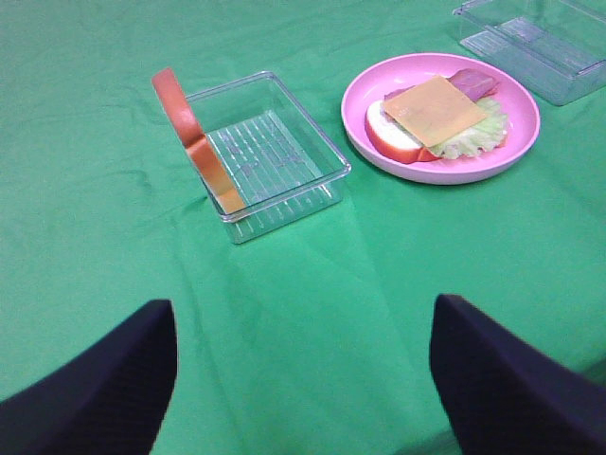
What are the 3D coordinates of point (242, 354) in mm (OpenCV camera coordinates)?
(-46, 118, 373)

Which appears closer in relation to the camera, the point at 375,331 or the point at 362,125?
the point at 375,331

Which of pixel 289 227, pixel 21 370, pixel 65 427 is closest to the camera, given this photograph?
pixel 65 427

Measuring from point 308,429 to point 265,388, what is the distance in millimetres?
44

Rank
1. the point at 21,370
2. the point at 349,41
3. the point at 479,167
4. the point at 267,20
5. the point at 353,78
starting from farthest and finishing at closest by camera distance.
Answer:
the point at 267,20 > the point at 349,41 > the point at 353,78 > the point at 479,167 > the point at 21,370

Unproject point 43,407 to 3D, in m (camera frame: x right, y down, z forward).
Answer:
(-0.039, 0.030, 0.072)

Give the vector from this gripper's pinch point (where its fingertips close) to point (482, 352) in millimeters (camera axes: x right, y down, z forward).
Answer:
(35, -4, -29)

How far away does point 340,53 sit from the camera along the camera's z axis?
0.657 meters

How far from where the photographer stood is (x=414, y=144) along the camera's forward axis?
1.605 feet

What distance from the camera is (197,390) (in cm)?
35.7

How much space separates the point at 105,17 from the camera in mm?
765

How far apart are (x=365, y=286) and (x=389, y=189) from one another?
120 millimetres

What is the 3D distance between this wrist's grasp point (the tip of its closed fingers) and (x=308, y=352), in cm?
26.4

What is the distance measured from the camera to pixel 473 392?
9.6cm

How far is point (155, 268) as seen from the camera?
0.432 metres

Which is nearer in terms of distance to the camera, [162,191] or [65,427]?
[65,427]

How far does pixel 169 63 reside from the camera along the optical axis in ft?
2.177

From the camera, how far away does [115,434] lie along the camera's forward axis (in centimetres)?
8.5

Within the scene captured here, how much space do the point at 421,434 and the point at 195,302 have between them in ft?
0.677

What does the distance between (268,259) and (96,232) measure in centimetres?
17.7

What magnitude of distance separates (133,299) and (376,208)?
0.242 meters

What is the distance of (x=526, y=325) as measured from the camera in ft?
1.241

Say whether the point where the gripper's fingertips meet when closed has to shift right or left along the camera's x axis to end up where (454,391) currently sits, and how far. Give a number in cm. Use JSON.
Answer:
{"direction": "right", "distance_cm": 3.5}

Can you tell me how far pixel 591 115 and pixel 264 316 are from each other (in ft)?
1.440

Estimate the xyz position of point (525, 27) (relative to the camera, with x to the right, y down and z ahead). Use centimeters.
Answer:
(32.0, -25.6, 67.3)

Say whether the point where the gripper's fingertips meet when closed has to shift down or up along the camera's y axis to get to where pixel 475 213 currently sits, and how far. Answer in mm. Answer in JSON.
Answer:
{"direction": "up", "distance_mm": 25}

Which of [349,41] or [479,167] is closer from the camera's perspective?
[479,167]
